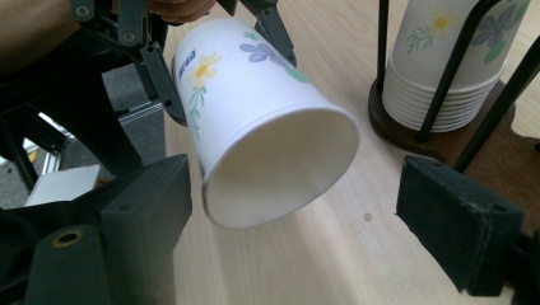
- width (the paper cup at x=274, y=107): 0.05 metres
